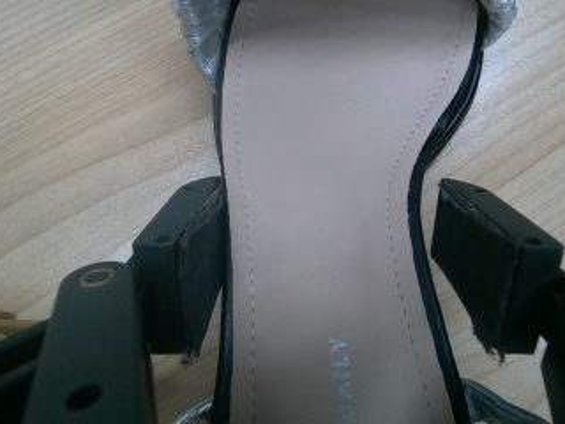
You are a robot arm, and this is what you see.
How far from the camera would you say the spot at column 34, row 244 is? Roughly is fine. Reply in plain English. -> It's roughly 130 millimeters from the lens.
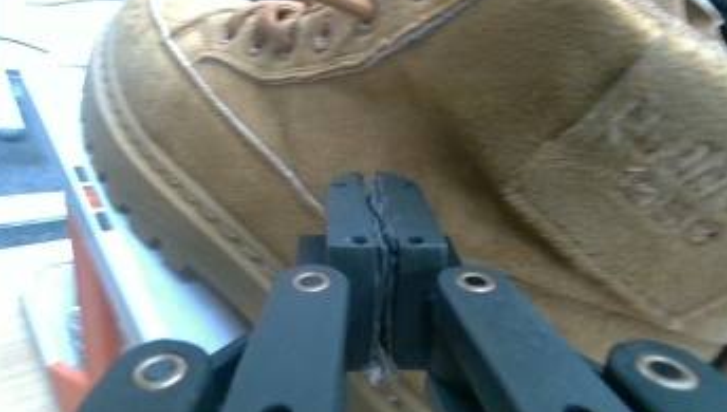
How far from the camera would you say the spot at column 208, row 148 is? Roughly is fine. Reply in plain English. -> It's roughly 155 millimeters from the lens.
